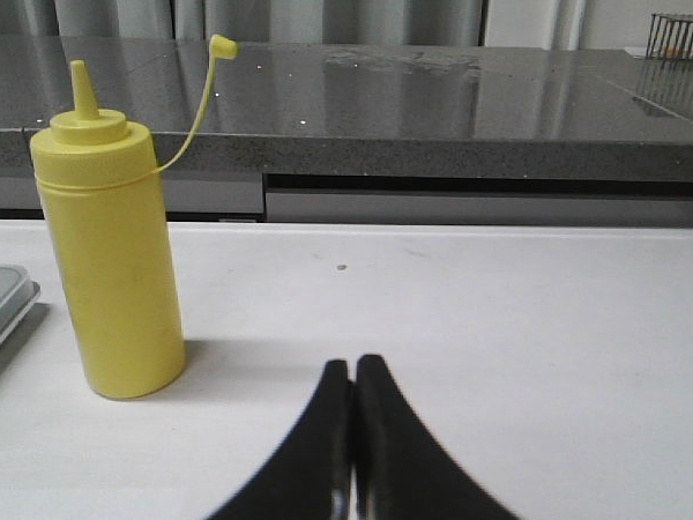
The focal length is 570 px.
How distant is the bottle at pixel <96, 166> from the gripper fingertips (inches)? 9.1
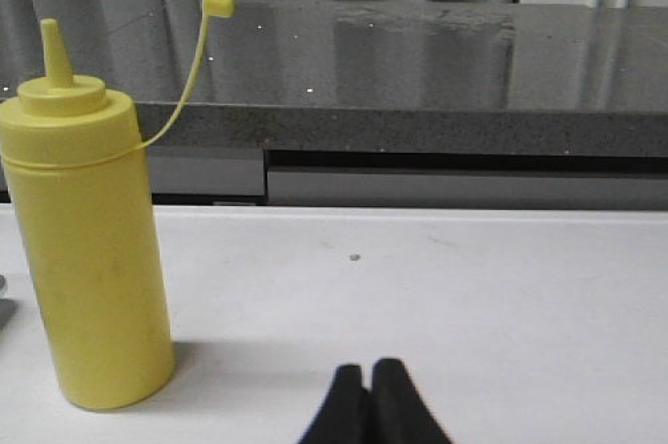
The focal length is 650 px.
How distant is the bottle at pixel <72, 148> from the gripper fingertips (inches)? 9.1
